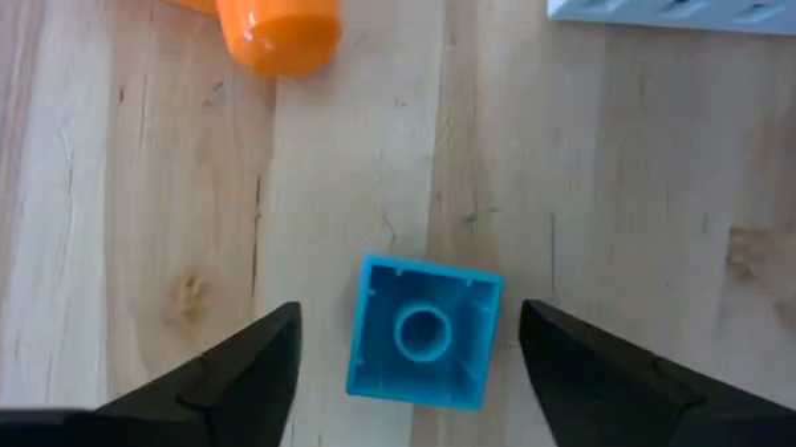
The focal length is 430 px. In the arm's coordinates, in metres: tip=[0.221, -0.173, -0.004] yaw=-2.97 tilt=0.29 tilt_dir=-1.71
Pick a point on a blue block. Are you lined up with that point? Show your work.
Blue block: pixel (426, 319)
Spot straight below the gripper: (414, 317)
Gap right in the image ≈ 0.002 m
Gap up in the image ≈ 0.002 m
Image right, in the arm's axes = (cos(yaw), sin(yaw)) = (cos(-2.97), sin(-2.97)) = (-0.985, -0.171)
Image up, in the arm's axes = (-sin(yaw), cos(yaw)) = (0.171, -0.985)
Move = gap right × image right + gap up × image up = 0.002 × (-0.985, -0.171) + 0.002 × (0.171, -0.985) = (-0.002, -0.002) m
Target = tip + move = (0.221, -0.173) + (-0.002, -0.002) = (0.219, -0.175) m
Length of the move = √((-0.002)² + (-0.002)²) = 0.003 m
Lined up (within 0.02 m)? 0.003 < 0.02, so yes
